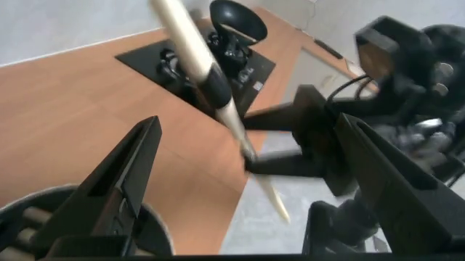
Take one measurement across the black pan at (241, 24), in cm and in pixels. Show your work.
Actual size ≈ 24.9 cm
Edge pixels: (210, 11), (266, 35)
Apparent size = √((266 - 210)² + (35 - 11)²) = 61 px
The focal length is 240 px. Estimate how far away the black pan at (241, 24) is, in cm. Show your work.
Depth = focal length · actual size / apparent size = 240 · 24.9 / 61 = 98.0 cm
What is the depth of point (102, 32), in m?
0.687
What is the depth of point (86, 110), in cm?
49.0
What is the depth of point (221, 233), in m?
0.418
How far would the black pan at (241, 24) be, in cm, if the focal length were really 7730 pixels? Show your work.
Depth = focal length · actual size / apparent size = 7730 · 24.9 / 61 = 3155.4 cm
